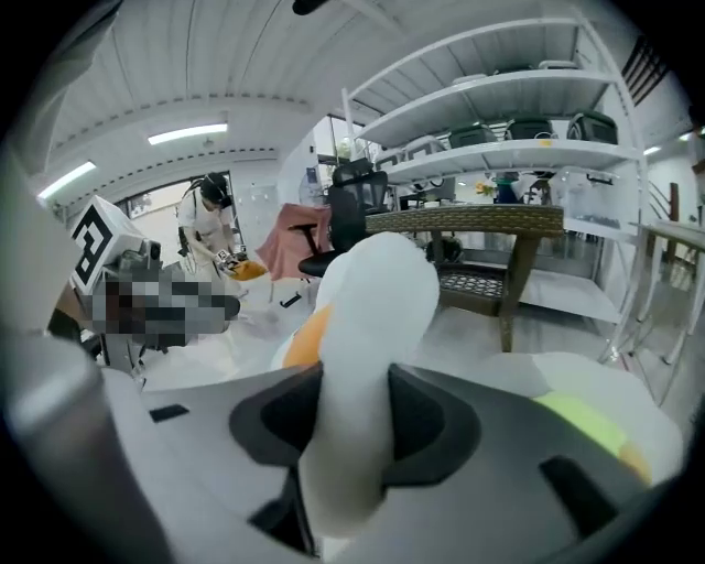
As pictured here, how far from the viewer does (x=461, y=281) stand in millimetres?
760

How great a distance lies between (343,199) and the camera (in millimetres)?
1285

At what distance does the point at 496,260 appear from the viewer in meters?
1.265

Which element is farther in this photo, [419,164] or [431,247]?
[431,247]

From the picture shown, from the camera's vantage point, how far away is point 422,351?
2.620 feet

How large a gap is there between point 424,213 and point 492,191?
0.526 metres

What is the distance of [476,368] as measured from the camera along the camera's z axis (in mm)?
395

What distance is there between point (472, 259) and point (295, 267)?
5.403ft

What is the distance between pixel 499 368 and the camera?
1.202ft

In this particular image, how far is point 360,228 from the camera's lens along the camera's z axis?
4.074 feet

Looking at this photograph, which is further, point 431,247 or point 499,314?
point 431,247

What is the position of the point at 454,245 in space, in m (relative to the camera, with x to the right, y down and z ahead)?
(0.802, -0.305, 1.237)

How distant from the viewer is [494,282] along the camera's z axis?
2.184 ft

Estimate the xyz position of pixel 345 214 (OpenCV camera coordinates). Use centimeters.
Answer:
(-9.3, -55.1, 128.9)

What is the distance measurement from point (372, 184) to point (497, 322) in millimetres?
1292

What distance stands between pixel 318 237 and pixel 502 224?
132.0cm
